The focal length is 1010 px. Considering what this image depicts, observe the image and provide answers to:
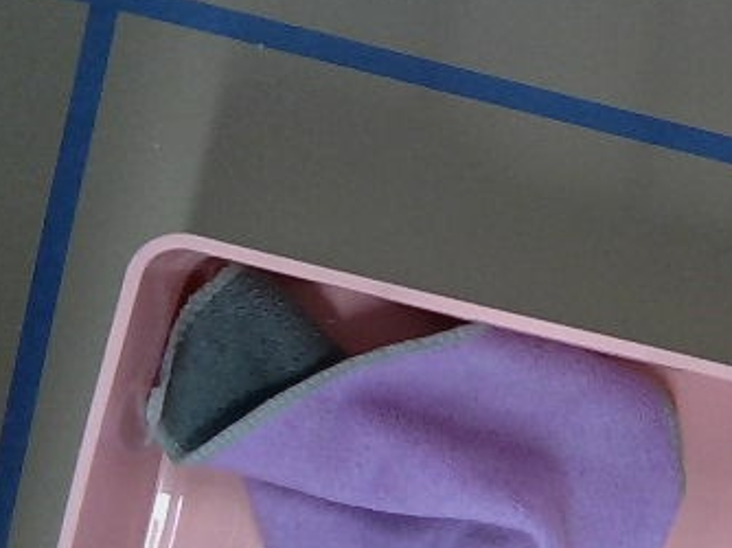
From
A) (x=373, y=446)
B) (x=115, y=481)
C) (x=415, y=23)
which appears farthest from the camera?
(x=415, y=23)

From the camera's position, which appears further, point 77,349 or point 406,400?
point 77,349

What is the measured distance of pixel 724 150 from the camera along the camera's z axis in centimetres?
38.6

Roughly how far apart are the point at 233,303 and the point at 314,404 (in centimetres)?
4.5

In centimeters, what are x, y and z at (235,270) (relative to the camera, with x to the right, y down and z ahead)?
(-4.4, -0.1, 35.1)

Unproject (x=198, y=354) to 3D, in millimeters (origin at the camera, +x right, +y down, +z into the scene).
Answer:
(-57, 28, 354)

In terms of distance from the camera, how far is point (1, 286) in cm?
38.1

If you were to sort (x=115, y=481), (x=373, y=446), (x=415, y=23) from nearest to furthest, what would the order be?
(x=115, y=481) → (x=373, y=446) → (x=415, y=23)

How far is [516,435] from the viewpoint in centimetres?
37.1

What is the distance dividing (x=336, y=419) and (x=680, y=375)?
13.7 centimetres

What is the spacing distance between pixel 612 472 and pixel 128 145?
0.217m

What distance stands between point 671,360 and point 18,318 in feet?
0.769

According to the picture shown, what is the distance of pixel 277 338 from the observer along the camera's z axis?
357mm

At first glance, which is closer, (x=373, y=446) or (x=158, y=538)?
(x=373, y=446)

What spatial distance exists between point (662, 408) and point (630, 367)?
20 millimetres

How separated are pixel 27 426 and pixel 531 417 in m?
0.186

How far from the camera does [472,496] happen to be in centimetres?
35.8

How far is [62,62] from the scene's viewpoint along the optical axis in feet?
1.235

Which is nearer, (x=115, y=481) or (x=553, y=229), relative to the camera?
(x=115, y=481)

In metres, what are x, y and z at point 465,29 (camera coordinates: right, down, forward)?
(0.038, -0.092, 0.380)

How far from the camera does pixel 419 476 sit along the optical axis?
1.170 feet

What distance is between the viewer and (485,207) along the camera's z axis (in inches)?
15.15

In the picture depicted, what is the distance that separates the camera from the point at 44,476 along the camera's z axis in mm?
385
